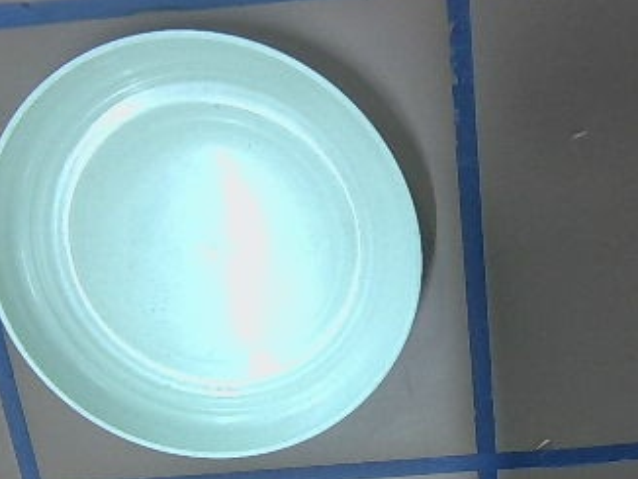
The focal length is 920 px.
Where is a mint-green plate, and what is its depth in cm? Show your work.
Pixel: (202, 249)
Endpoints: (200, 32), (200, 454)
Apparent size = 454 - 32 = 422 px
Physical size: about 19.6 cm
Depth = focal length * physical size / apparent size = 920 * 19.6 / 422 = 42.7 cm
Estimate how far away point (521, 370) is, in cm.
45.4
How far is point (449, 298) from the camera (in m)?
0.44
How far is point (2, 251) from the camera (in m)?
0.41
